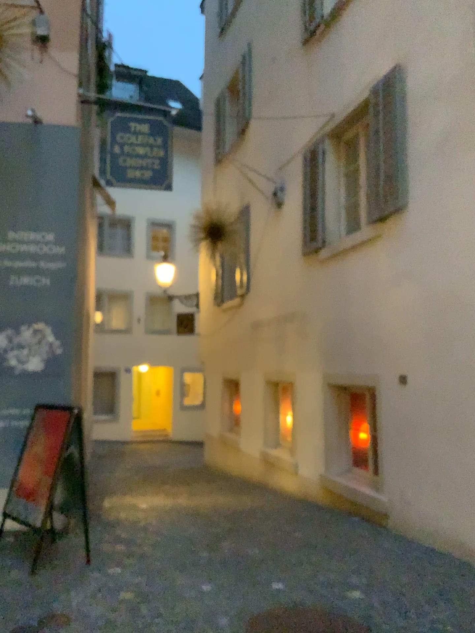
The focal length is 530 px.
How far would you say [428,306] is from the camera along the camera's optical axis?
448 centimetres

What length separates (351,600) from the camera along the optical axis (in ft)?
11.0

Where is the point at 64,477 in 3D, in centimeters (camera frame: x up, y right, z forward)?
(-128, -131, 407)

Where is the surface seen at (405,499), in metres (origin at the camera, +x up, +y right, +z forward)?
(-1.67, 1.49, 4.70)

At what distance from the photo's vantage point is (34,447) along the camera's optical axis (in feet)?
13.0

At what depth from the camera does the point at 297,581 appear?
3.69 metres

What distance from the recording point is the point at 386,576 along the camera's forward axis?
3.71 m

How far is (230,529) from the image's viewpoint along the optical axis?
4.88 metres

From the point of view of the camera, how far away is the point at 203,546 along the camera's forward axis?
4.36 metres

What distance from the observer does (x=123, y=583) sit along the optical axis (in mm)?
3506

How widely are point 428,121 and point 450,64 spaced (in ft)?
1.56

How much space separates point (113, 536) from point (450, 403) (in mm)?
2962

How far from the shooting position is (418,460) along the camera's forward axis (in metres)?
4.55

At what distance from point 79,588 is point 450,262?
3.53 m

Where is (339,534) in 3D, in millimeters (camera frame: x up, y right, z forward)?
(-2012, 918, 4785)
